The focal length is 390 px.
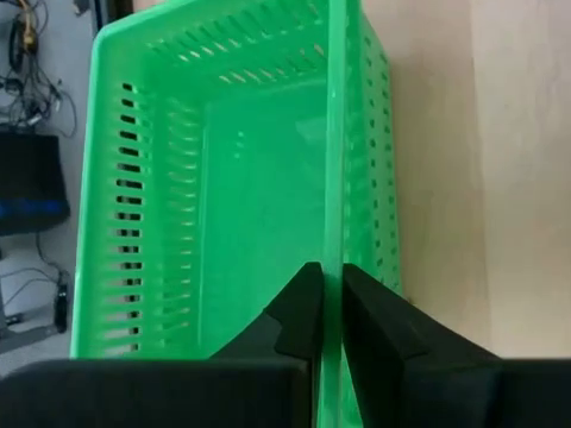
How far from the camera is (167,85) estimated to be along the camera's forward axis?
18.1 cm

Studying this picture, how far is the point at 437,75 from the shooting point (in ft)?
0.505

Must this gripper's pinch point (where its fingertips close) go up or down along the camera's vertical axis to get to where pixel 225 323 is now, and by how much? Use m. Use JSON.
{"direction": "down", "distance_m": 0.034}

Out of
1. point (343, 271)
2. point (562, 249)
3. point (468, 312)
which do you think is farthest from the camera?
point (468, 312)

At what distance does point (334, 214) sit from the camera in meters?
0.099

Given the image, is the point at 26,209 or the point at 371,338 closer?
the point at 371,338

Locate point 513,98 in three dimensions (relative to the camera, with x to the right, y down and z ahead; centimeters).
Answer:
(8.4, -4.3, 13.9)

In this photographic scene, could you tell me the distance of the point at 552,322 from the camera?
0.446ft

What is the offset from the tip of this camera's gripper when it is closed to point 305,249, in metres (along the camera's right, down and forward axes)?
(-0.005, -0.005, 0.062)

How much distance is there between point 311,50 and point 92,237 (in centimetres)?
11.7

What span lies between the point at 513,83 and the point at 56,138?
1.895m

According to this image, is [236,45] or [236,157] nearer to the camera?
[236,45]

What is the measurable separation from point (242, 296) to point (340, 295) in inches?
3.98

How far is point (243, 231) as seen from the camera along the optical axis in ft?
0.622

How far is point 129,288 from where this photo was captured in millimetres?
171

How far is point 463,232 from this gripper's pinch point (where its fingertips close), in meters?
0.073

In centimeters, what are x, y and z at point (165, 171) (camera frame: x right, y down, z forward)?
(-5.8, -2.0, 18.9)

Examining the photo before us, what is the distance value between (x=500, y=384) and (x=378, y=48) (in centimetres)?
14.1

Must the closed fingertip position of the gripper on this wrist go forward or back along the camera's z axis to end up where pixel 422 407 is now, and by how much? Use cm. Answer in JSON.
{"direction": "back", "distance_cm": 5.6}

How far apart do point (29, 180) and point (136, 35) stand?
69.50 inches

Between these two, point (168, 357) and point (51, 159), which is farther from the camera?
point (51, 159)

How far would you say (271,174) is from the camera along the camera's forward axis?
0.182 meters

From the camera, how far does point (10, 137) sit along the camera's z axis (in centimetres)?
154.5

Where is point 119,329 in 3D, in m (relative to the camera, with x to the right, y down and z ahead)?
(-0.071, 0.050, 0.167)

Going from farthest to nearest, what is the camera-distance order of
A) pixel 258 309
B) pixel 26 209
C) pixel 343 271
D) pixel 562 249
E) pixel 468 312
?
1. pixel 26 209
2. pixel 258 309
3. pixel 468 312
4. pixel 562 249
5. pixel 343 271

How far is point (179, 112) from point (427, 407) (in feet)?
0.571

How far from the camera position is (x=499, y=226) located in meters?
0.144
